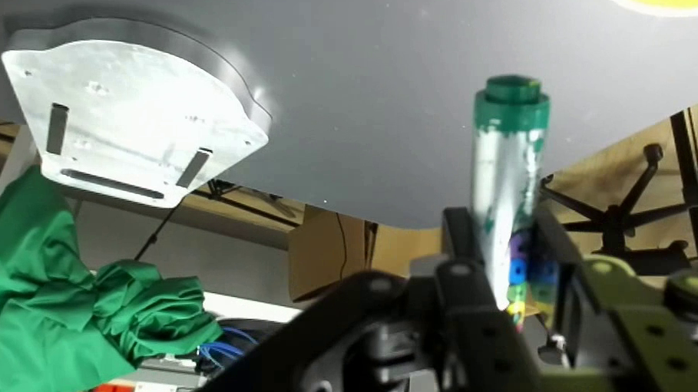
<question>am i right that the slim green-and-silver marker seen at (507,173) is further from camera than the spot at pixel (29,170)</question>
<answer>no</answer>
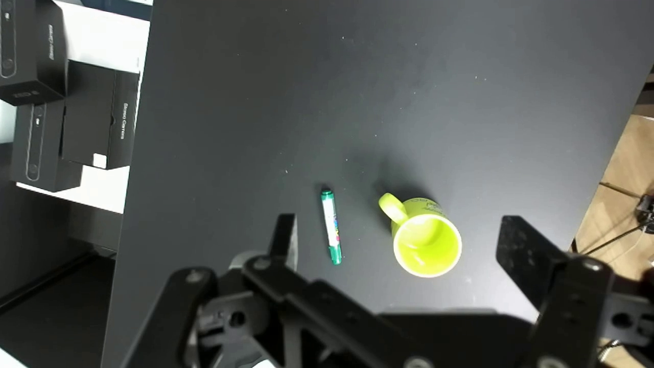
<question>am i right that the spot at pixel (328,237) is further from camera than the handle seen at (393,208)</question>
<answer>yes</answer>
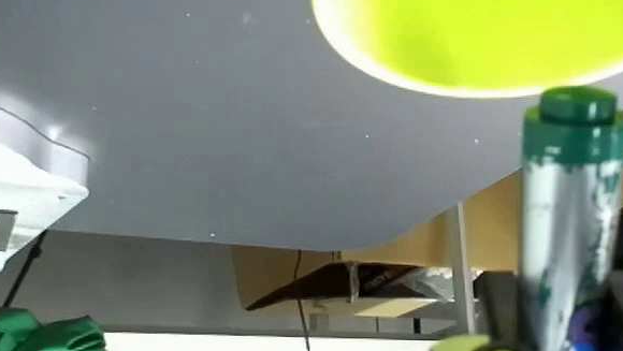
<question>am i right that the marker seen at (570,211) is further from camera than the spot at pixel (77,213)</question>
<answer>no</answer>
